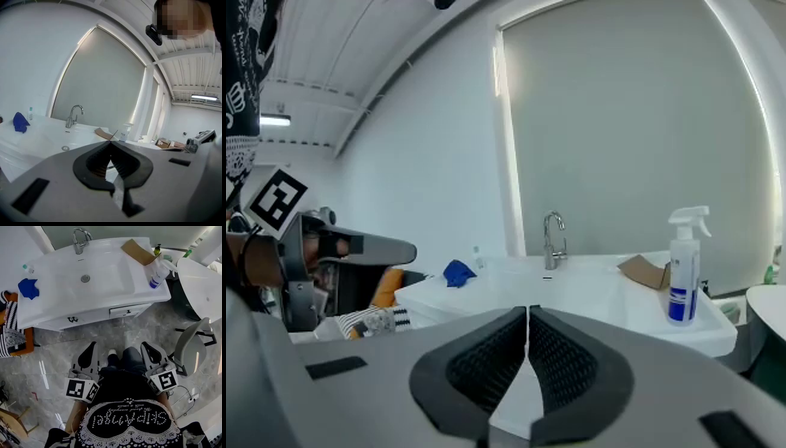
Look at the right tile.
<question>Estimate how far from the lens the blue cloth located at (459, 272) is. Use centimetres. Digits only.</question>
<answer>80.5</answer>
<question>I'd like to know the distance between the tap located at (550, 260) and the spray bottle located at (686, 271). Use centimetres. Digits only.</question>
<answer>54.8</answer>
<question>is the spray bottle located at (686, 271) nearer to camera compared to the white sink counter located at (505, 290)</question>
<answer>Yes.</answer>
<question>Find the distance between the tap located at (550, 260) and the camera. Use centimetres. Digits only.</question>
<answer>76.2</answer>
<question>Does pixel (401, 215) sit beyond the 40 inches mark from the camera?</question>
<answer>Yes.</answer>
